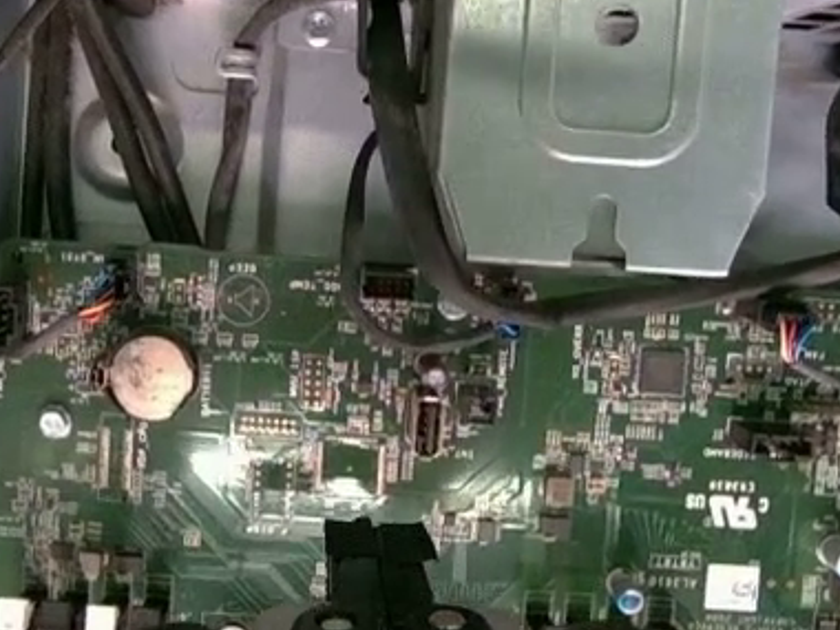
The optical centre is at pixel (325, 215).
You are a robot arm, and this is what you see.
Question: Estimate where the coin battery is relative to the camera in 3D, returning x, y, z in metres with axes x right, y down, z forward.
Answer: [-0.041, 0.038, 0.205]

